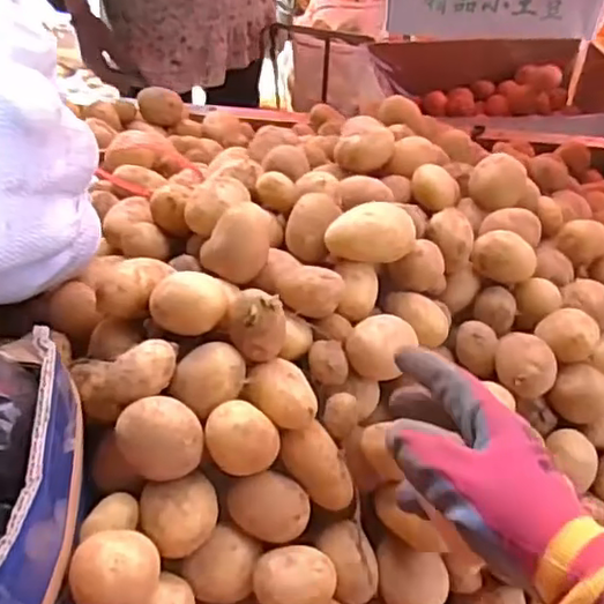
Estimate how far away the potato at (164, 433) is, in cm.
42.2
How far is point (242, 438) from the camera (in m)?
0.421
